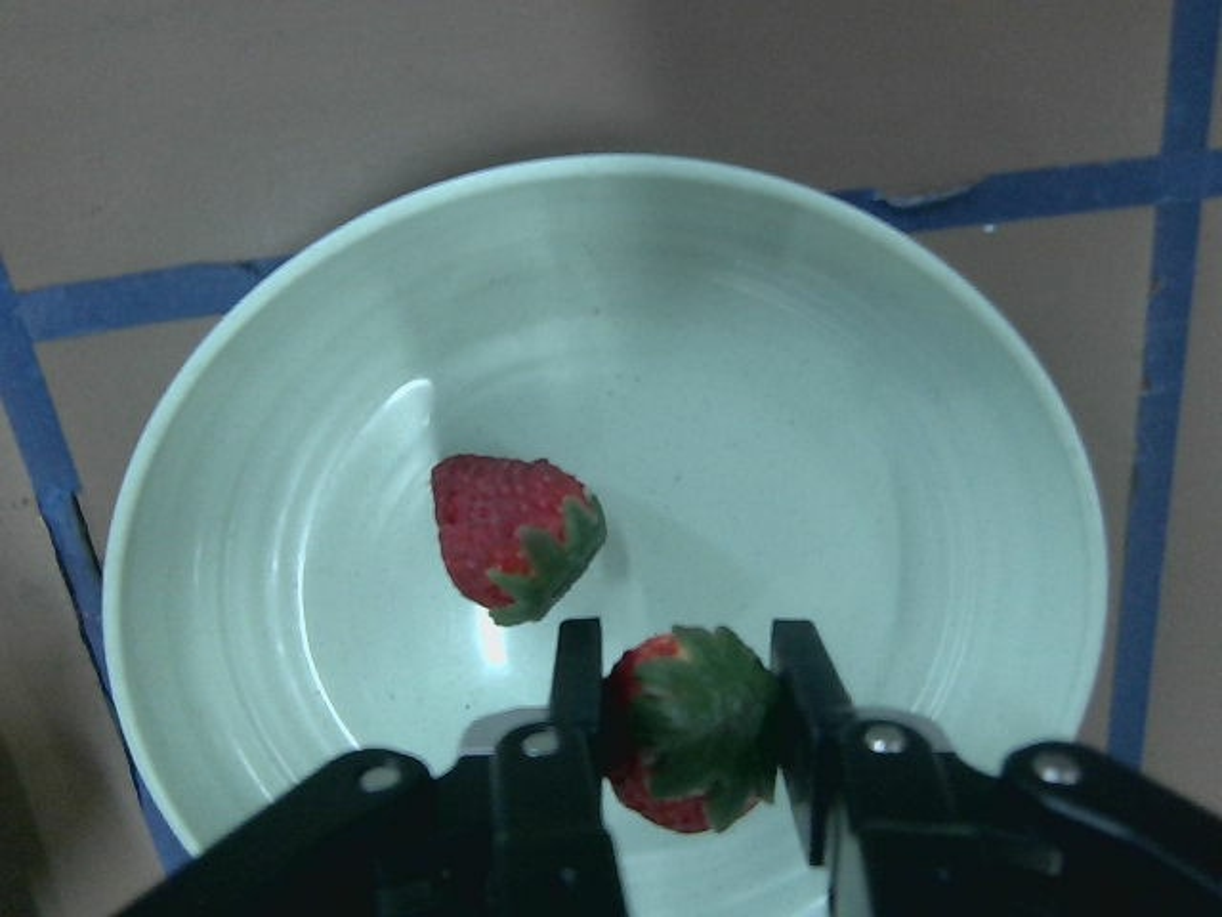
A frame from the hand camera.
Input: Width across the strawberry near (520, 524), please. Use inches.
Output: Roughly 1.3 inches.
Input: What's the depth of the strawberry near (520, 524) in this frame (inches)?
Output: Roughly 6.2 inches.
